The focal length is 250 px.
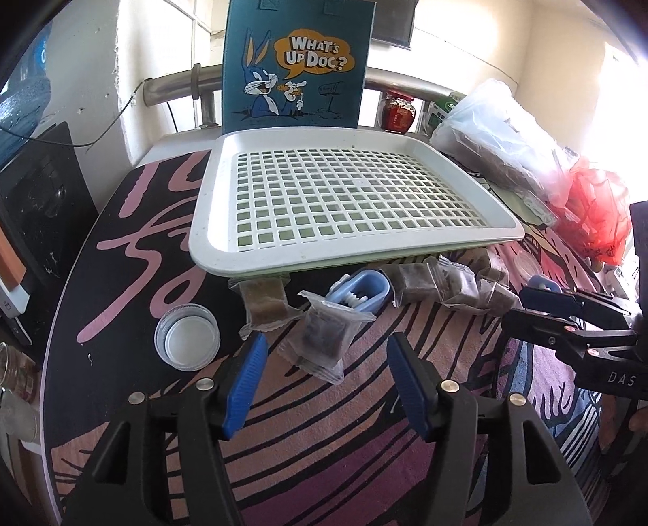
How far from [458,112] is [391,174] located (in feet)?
1.03

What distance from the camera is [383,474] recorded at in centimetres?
9.2

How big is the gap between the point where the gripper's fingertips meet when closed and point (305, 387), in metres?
0.03

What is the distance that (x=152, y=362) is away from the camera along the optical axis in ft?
0.38

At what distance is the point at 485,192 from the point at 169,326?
1.124 ft

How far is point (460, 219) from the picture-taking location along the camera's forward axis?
23.8cm

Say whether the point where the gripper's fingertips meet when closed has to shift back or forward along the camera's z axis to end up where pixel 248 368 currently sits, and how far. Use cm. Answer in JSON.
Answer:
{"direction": "back", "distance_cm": 4.3}

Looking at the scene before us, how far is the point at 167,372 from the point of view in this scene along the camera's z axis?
0.11 metres

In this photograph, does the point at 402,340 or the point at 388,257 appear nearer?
the point at 402,340

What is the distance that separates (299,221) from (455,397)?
6.60 inches

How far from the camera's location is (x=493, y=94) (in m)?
0.29

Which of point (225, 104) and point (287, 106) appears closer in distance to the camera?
point (225, 104)

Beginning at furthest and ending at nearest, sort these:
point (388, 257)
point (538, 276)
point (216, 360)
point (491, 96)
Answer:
point (491, 96)
point (538, 276)
point (388, 257)
point (216, 360)

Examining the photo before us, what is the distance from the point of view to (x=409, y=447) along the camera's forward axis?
103mm

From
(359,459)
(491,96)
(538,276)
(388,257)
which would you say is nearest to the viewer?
(359,459)

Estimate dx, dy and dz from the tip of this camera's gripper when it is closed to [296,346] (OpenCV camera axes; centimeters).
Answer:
(-1.7, 0.9, 0.9)

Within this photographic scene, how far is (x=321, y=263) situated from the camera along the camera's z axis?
0.459 ft

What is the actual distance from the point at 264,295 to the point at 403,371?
0.09 m

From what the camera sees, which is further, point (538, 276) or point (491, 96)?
point (491, 96)

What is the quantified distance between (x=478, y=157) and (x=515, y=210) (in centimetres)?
12.9

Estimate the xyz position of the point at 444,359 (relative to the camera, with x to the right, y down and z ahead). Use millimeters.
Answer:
(77, 57, 141)

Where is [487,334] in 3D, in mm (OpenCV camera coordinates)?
(124, 48, 157)

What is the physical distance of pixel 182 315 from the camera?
0.14 meters

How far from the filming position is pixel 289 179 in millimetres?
246

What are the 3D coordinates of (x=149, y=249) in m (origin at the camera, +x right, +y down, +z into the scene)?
(-0.149, -0.019, 0.172)

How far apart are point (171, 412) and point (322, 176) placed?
0.832 feet

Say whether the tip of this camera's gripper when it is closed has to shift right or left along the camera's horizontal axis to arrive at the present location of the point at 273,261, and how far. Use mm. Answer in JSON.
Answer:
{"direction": "left", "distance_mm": 28}
